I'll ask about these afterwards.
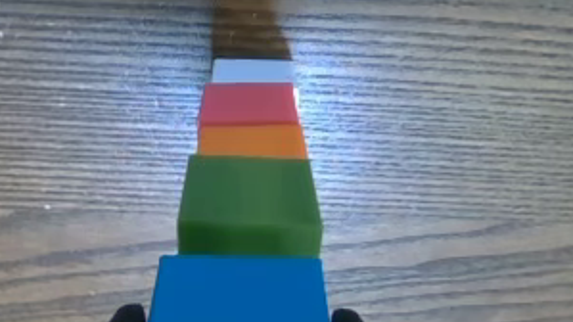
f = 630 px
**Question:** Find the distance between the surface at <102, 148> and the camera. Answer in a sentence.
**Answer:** The distance between the camera and the surface at <102, 148> comes out to 21.3 cm.

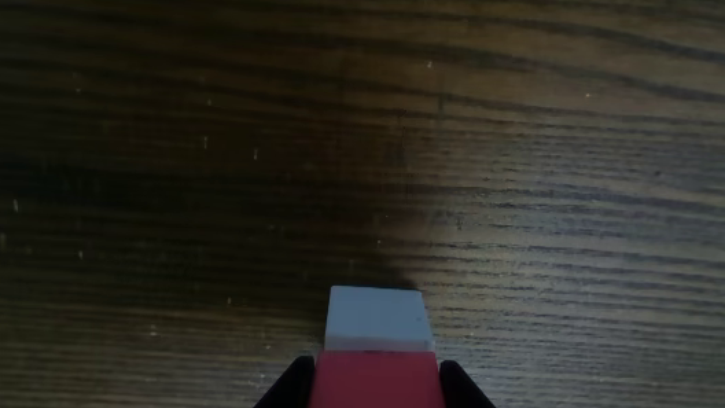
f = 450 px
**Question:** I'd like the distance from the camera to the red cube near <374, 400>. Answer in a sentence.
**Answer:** Measured from the camera, the red cube near <374, 400> is 8.1 cm away.

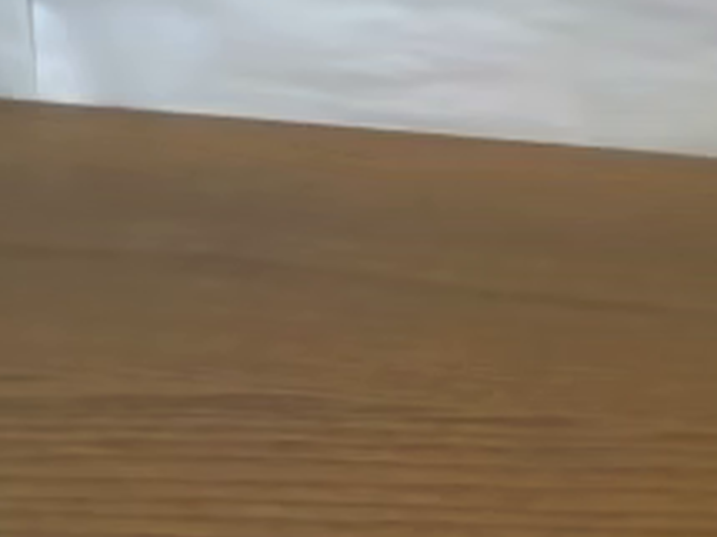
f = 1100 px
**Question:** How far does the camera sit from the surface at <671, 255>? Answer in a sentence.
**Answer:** The surface at <671, 255> appears at a camera distance of 52.8 cm.

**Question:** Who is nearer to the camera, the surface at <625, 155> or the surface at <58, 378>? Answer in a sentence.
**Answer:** In this photo, of the surface at <625, 155> and the surface at <58, 378>, the one closer to the camera is the surface at <58, 378>.

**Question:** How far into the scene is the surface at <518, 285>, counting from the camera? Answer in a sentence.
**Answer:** The z-distance from the camera to the surface at <518, 285> is 49.8 cm.

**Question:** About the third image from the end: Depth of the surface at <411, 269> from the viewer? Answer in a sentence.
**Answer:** The depth of the surface at <411, 269> is 24.4 cm.

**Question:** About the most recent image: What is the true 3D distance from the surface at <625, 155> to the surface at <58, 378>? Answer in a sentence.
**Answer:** The estimated distance from the surface at <58, 378> to the surface at <625, 155> is 35.7 cm.

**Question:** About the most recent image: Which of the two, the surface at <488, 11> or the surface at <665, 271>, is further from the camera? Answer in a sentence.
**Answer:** For the surface at <488, 11> versus the surface at <665, 271>, the deeper object is the surface at <488, 11>.

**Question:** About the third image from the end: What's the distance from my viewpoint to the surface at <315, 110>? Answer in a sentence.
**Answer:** From the lens, the surface at <315, 110> is about 21.2 cm away.

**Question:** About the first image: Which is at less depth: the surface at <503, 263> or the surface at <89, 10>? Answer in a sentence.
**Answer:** From the camera's viewpoint, the closer of the surface at <503, 263> and the surface at <89, 10> is the surface at <89, 10>.

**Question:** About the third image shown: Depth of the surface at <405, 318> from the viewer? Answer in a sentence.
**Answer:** The surface at <405, 318> is at a depth of 46.7 cm.

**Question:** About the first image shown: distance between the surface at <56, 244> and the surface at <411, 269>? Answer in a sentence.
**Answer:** The direct distance between the surface at <56, 244> and the surface at <411, 269> works out to 13.4 cm.

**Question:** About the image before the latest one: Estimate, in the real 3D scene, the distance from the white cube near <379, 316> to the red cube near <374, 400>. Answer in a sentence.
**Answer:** As the crow flies, the white cube near <379, 316> to the red cube near <374, 400> is 3.0 cm.

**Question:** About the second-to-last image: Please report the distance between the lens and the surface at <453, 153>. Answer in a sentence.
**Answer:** The distance between the lens and the surface at <453, 153> is 11.7 cm.

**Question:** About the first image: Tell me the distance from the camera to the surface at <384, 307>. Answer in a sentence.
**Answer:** The depth of the surface at <384, 307> is 25.2 cm.

